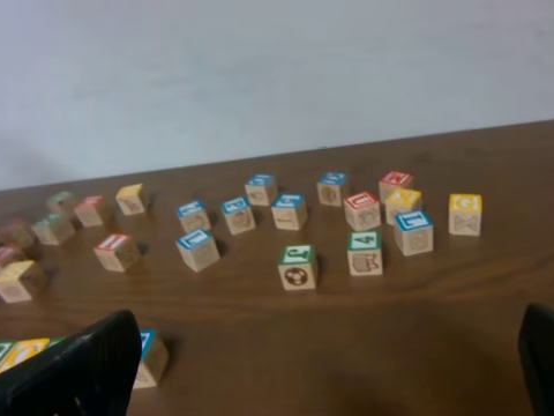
Q1. How far does the hand need to go straight ahead to be even with the block located at column 361, row 203? Use cm. A rough figure will do.
A1. 29 cm

Q2. If I wanted my jaws lined up with the block located at column 361, row 203, how far would I slide sideways? Use cm. A rough figure will do.
A2. Right 4 cm

